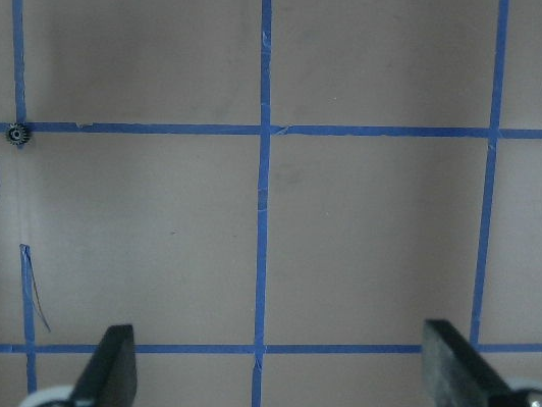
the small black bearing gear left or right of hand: Left.
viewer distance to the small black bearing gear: 47.6 centimetres.
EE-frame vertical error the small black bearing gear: 5.1 centimetres up.
